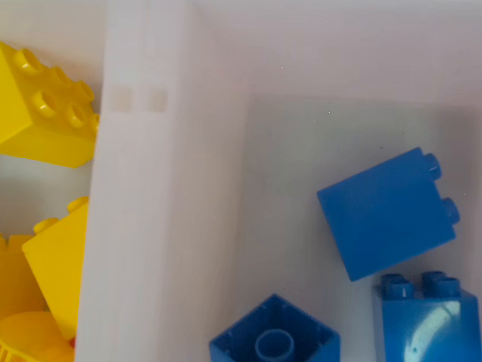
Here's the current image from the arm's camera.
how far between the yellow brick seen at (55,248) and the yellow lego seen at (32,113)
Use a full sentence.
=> A string stretched from the yellow brick seen at (55,248) to the yellow lego seen at (32,113) would measure 4.6 cm.
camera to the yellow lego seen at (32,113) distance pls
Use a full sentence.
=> The distance from the camera to the yellow lego seen at (32,113) is 13.5 cm.
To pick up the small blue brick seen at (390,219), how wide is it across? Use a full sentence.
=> The width across the small blue brick seen at (390,219) works out to 3.8 cm.
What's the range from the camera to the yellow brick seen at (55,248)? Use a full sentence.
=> From the lens, the yellow brick seen at (55,248) is about 14.6 cm away.
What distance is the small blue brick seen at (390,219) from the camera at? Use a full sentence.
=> From the viewpoint of this photo, the small blue brick seen at (390,219) is 13.2 cm away.
